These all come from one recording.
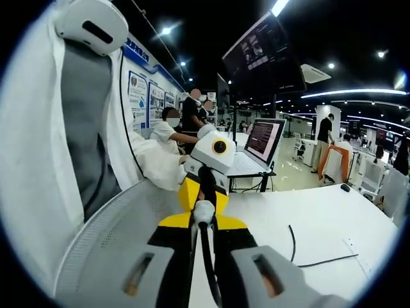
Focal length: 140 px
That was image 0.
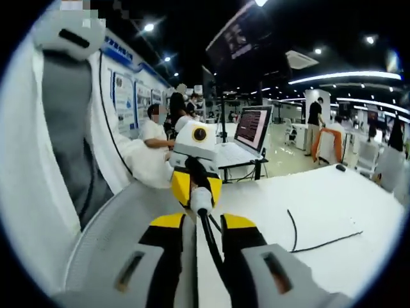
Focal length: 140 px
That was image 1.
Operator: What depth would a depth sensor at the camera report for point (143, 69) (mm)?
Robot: About 2323 mm.
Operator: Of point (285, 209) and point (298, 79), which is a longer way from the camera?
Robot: Point (298, 79).
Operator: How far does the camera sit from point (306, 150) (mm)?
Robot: About 2812 mm.
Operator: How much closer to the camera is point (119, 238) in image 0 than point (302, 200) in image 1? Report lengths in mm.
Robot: 291 mm.
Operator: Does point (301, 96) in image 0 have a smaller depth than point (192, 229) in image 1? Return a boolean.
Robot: False
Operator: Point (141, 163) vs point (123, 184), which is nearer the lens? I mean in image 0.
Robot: Point (123, 184).
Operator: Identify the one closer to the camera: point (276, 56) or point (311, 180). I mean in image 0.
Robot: Point (276, 56).
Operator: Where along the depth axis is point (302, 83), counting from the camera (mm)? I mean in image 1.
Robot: About 3643 mm.
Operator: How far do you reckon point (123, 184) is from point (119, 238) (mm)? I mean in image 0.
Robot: About 115 mm.
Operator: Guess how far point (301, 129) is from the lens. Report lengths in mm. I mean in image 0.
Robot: About 4205 mm.
